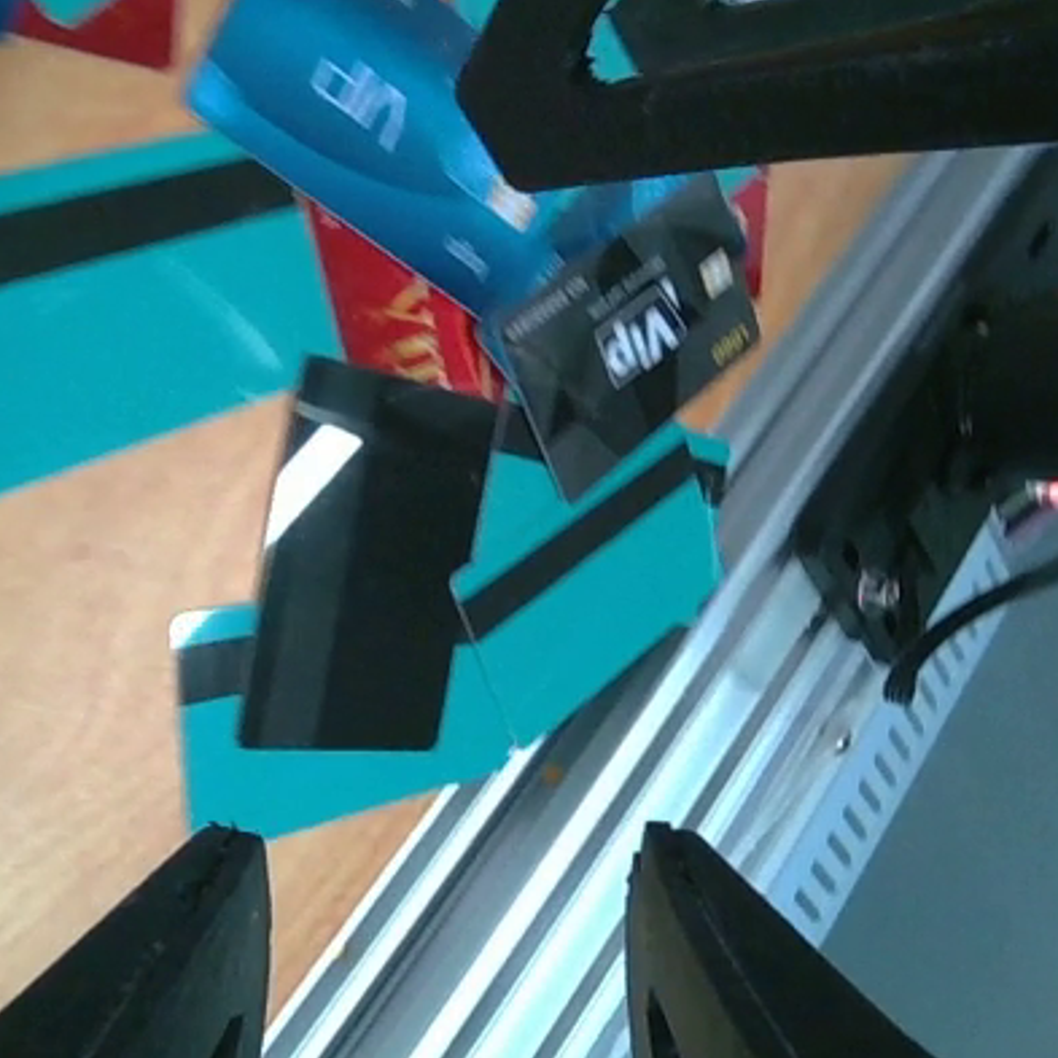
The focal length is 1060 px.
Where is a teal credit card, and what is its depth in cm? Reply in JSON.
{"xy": [87, 305], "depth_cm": 19.6}
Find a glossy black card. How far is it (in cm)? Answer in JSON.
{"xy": [644, 319], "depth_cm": 27.3}
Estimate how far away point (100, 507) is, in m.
0.202
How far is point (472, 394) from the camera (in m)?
0.248
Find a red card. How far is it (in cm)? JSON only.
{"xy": [405, 329], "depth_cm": 23.6}
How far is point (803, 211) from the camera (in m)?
0.311
